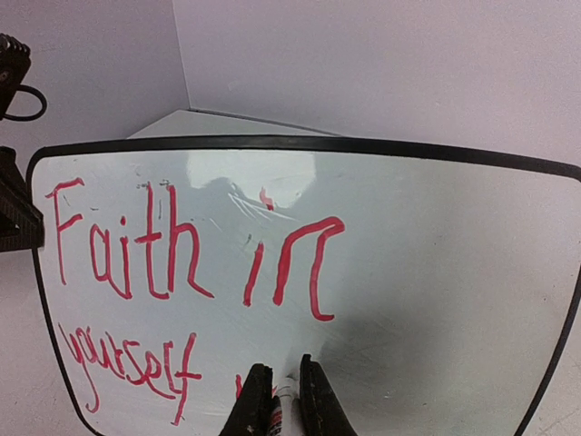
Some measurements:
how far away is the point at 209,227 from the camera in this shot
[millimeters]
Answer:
Its depth is about 119 millimeters.
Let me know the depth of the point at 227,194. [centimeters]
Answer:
About 12 centimeters from the camera.
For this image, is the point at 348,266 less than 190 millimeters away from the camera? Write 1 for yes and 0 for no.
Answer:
1
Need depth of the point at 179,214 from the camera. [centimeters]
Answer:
About 12 centimeters from the camera.
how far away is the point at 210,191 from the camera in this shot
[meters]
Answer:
That's 0.12 meters.
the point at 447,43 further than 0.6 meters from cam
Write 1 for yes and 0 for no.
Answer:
0
